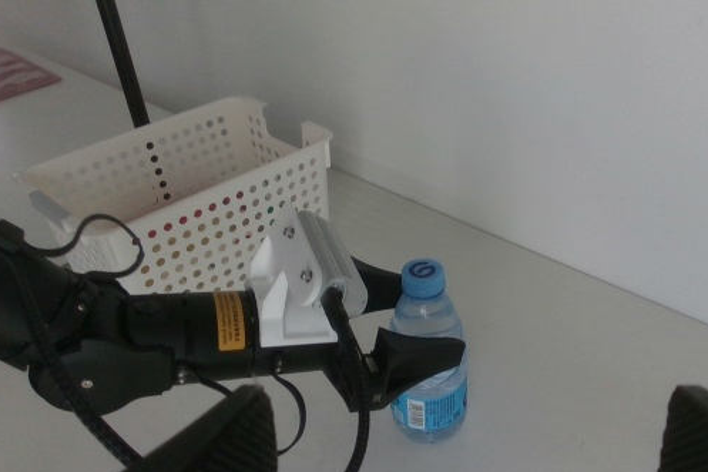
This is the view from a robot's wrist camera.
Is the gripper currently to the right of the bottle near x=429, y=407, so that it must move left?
yes
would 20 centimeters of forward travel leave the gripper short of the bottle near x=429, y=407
yes
